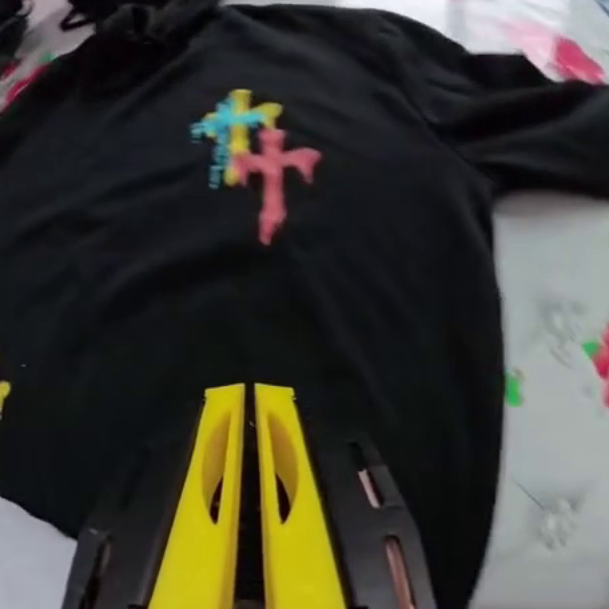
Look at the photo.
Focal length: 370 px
Next: the surface at x=67, y=442 or the surface at x=209, y=175, which is closer to the camera? Tell me briefly. Answer: The surface at x=67, y=442, I think.
Next: the surface at x=501, y=229 or the surface at x=525, y=500, which is closer to the camera? Tell me briefly. Answer: The surface at x=525, y=500, I think.
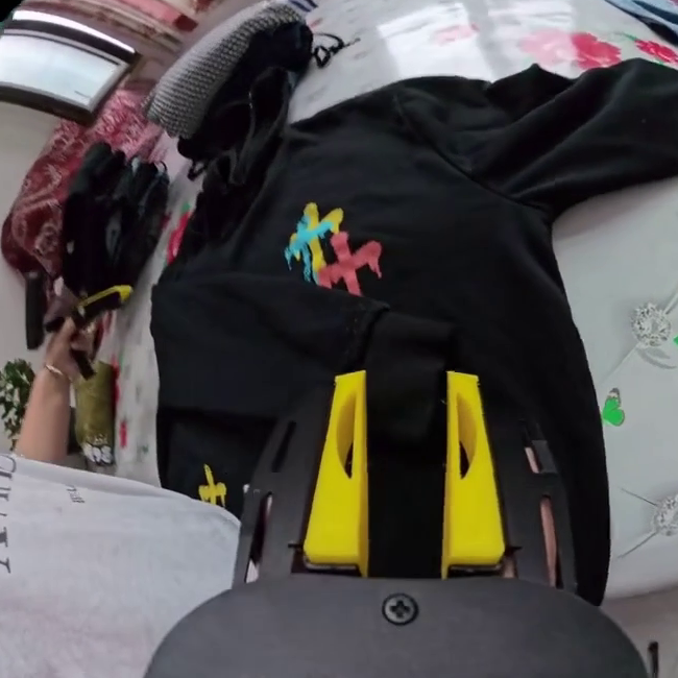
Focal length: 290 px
Next: the surface at x=189, y=219 or the surface at x=607, y=323, which is closer to the camera? Tell me briefly. Answer: The surface at x=607, y=323, I think.
Next: the surface at x=628, y=281 or the surface at x=142, y=467, which is closer to the camera? Tell me briefly. Answer: The surface at x=628, y=281, I think.
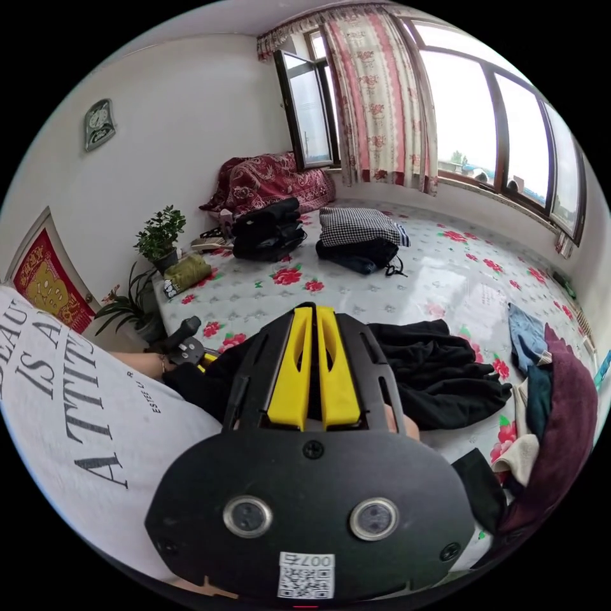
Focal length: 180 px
Next: the surface at x=204, y=244 or the surface at x=314, y=183, which is closer to the camera? Tell me briefly. Answer: The surface at x=204, y=244, I think.
Next: the surface at x=438, y=298 or the surface at x=357, y=167, which is closer to the camera? Tell me briefly. Answer: The surface at x=438, y=298, I think.
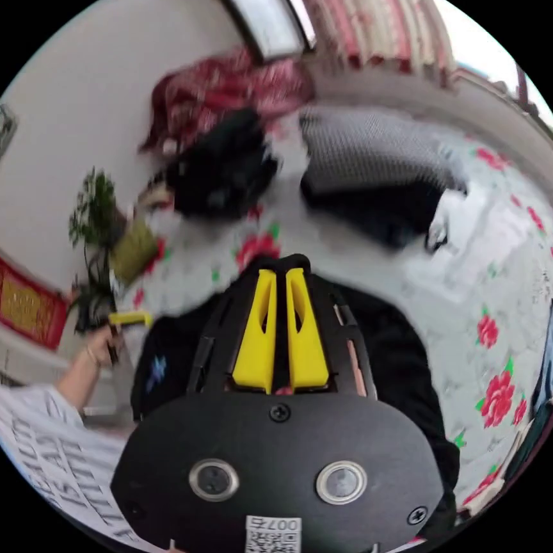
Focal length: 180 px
Next: the surface at x=374, y=223 or the surface at x=335, y=138, which is closer to the camera? Tell me briefly. Answer: The surface at x=335, y=138, I think.
Next: the surface at x=149, y=255 or the surface at x=371, y=280, which is closer to the camera? Tell me briefly. Answer: The surface at x=371, y=280, I think.
